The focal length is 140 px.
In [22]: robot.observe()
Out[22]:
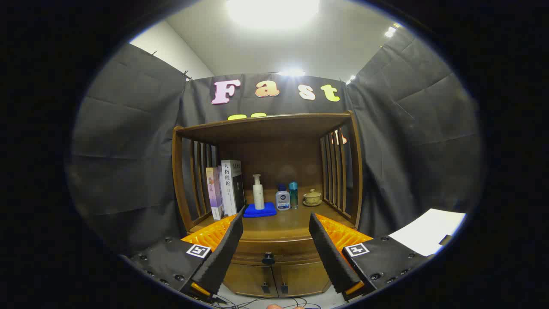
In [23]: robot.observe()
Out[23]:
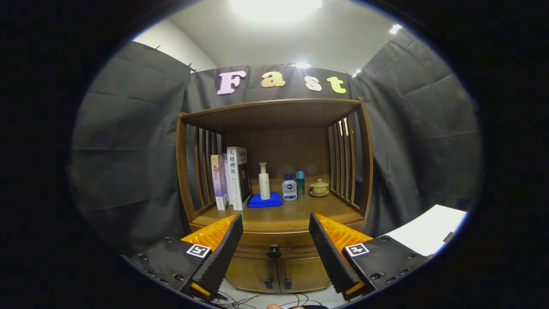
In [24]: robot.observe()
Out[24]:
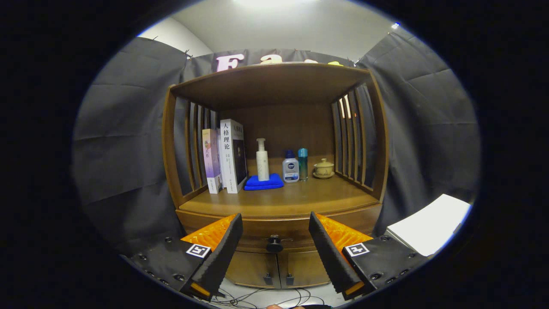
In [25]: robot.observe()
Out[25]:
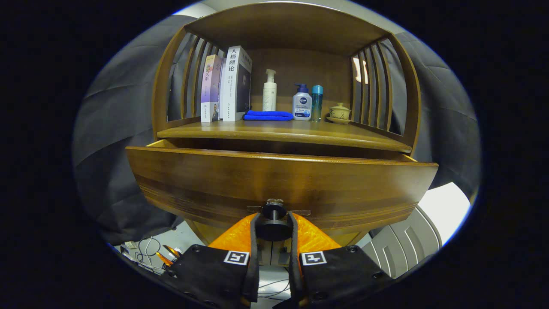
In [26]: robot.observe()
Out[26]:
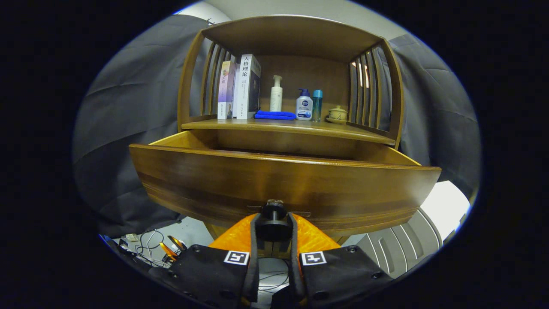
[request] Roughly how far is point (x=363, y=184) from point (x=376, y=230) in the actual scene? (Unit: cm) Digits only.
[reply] 12.6
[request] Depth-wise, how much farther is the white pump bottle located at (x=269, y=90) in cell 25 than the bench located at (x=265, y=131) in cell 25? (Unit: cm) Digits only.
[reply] 16.4
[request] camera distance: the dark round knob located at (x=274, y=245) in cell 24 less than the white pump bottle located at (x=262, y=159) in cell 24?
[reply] Yes
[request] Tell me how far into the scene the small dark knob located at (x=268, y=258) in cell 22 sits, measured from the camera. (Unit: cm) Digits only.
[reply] 30.8
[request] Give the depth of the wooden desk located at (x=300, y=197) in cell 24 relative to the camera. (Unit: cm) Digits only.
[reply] 37.4
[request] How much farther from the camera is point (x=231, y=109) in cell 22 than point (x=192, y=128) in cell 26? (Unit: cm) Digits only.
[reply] 89.3
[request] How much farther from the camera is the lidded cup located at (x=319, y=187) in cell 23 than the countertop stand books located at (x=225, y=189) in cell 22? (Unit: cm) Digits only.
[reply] 9.2
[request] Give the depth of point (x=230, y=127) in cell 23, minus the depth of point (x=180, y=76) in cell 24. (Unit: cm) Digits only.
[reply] -26.5
